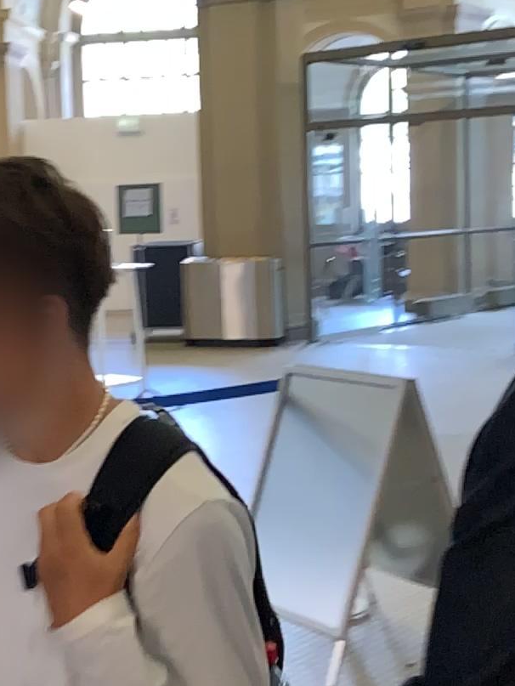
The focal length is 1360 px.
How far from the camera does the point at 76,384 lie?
144 centimetres

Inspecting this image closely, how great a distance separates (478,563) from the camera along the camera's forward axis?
1067 mm

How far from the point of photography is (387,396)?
4.81 meters

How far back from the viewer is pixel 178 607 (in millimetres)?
1339

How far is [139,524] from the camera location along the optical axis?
135cm

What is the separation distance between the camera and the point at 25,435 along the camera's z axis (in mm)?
1447

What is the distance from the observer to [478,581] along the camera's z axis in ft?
3.49
